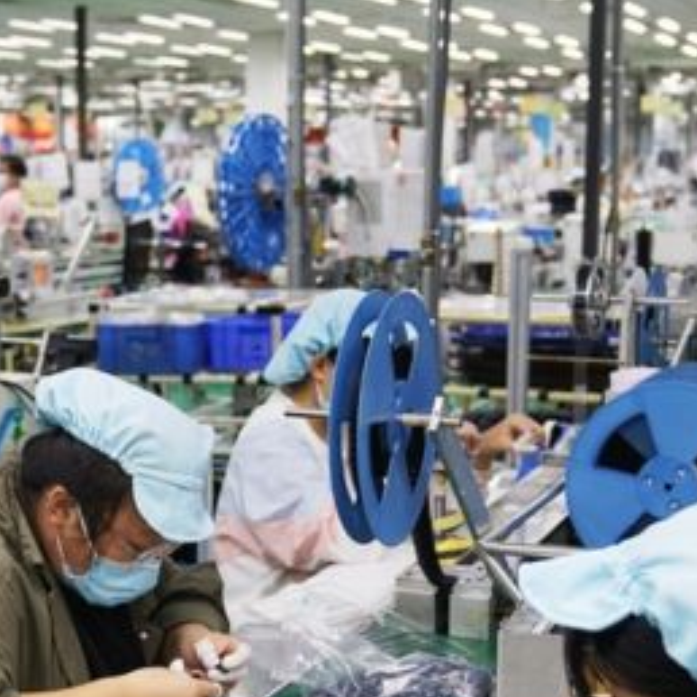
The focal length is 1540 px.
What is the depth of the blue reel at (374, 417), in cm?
218.4
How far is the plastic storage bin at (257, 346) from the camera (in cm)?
610.2
